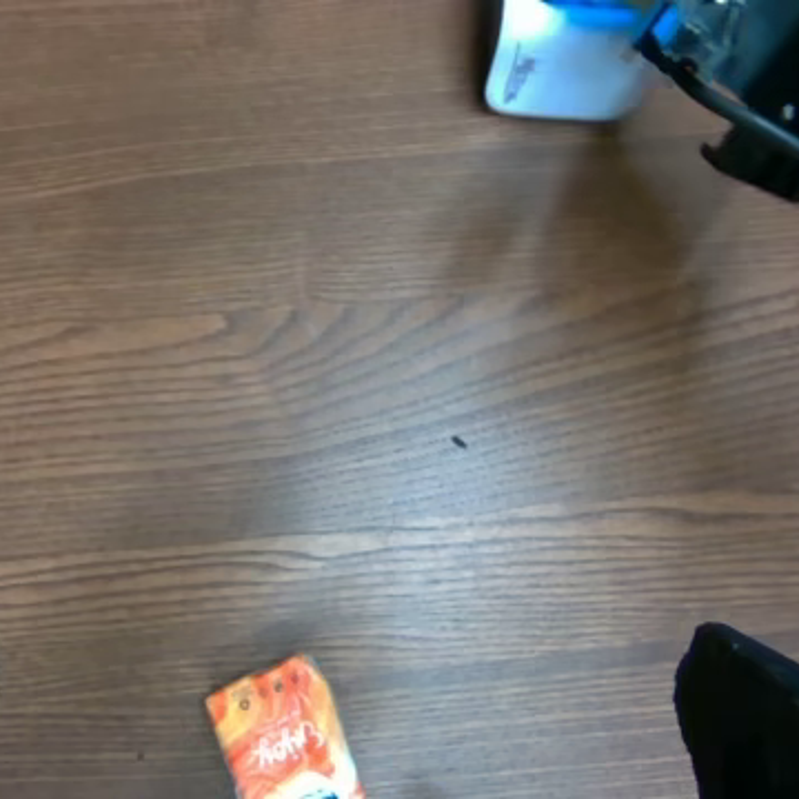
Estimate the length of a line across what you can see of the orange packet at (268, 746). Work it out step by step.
Physical size ~ 5.2 cm
Endpoints: (227, 760), (339, 723)
Size in the image = sqrt((339 - 227)**2 + (760 - 723)**2) = 118 px
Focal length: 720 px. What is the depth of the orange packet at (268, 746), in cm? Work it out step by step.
Distance = focal length * physical size / size in the image = 720 * 5.2 / 118 = 31.7 cm
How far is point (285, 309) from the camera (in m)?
0.397
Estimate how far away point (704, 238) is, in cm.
41.5
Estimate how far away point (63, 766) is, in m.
0.340
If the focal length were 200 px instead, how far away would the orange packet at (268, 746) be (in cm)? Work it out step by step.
Distance = focal length * physical size / size in the image = 200 * 5.2 / 118 = 8.8 cm
